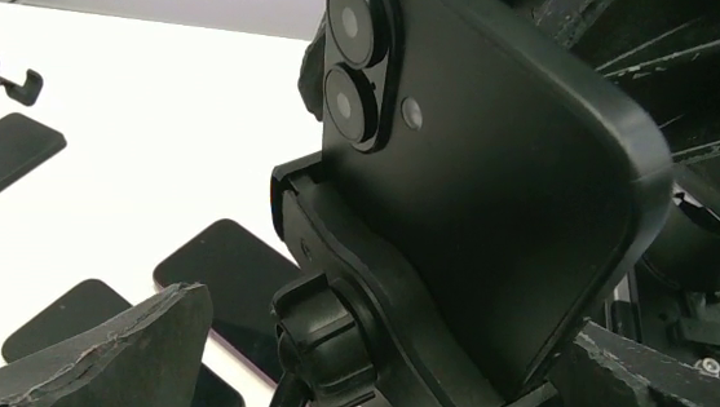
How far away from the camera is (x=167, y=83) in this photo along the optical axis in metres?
0.537

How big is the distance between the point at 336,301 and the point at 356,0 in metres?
0.058

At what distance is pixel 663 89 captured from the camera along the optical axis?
118 mm

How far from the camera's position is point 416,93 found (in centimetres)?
9.5

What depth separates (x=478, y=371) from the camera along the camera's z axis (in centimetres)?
10.4

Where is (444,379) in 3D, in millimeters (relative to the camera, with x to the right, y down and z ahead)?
(16, 33, 103)

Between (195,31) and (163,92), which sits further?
(195,31)

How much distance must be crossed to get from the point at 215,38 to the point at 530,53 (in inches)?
22.57

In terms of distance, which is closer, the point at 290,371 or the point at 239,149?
the point at 290,371

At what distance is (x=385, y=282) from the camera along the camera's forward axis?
0.112 metres

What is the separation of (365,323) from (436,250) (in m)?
0.022

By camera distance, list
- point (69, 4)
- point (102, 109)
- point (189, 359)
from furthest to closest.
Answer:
point (69, 4) → point (102, 109) → point (189, 359)

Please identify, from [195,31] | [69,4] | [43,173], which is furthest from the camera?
[69,4]

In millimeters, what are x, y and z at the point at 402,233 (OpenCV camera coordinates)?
(9, 6, 114)

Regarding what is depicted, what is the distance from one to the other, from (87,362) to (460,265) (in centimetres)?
6.5

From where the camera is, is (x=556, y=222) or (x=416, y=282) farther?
(x=416, y=282)

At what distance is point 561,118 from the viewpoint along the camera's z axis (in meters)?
0.071

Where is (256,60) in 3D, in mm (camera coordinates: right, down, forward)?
(-104, -143, 569)

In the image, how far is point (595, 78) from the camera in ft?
0.235

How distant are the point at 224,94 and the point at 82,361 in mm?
460

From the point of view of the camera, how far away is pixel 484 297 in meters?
0.097

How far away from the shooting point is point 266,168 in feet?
1.488

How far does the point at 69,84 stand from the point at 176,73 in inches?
3.95
